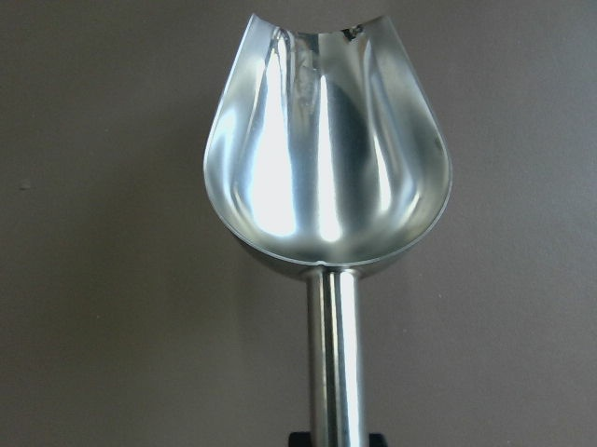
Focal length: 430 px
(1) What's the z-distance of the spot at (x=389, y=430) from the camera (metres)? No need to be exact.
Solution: It's 0.23m away.
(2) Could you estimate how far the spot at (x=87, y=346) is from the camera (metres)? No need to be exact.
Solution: The spot at (x=87, y=346) sits about 0.25m away.
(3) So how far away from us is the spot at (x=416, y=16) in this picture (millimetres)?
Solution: Maybe 270mm.
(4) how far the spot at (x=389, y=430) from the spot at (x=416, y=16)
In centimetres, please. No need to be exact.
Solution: 25cm or so.
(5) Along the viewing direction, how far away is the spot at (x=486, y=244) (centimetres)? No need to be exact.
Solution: Approximately 25cm.
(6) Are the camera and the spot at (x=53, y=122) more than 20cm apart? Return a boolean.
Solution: True
